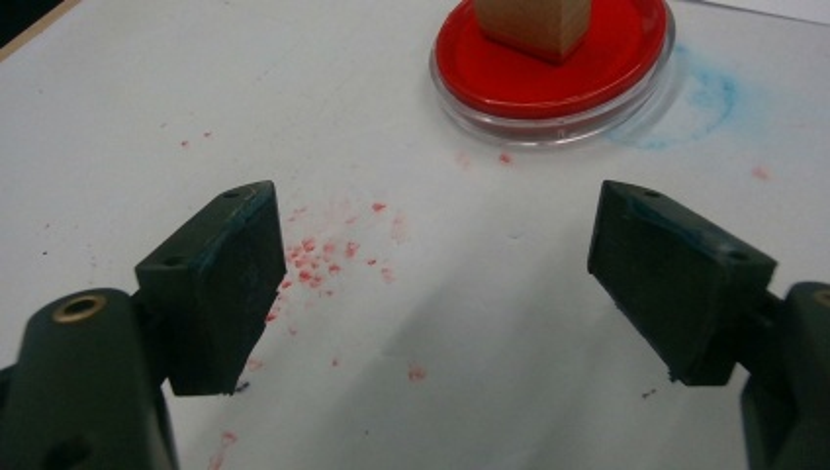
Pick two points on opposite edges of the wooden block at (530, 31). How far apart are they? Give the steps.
Actual size ~ 3.3 cm
Edge pixels: (484, 31), (584, 31)
Size in the image = 584 - 484 = 100 px
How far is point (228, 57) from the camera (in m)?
0.22
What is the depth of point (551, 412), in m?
0.10
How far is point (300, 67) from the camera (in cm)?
19.8
